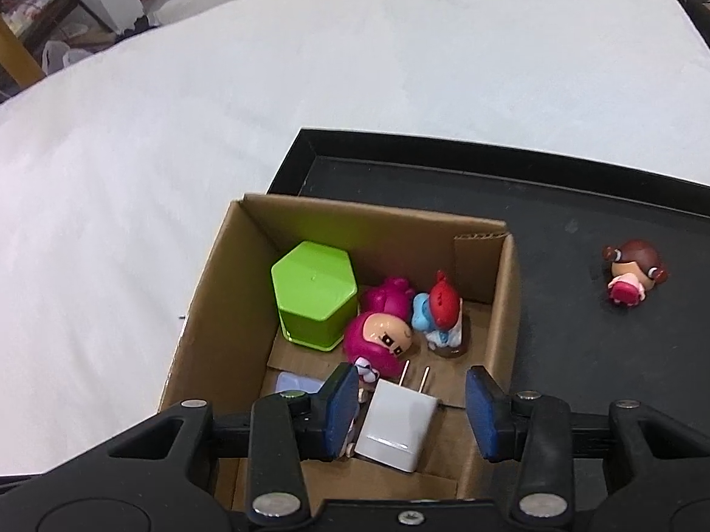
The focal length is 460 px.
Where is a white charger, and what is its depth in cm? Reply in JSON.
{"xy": [396, 430], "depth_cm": 24.3}
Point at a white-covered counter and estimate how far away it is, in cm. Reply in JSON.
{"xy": [338, 78], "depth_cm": 42.6}
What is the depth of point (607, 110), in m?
0.358
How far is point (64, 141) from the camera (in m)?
0.489
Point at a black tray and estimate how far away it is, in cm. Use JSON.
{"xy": [703, 351], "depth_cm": 25.8}
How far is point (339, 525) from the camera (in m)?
0.054
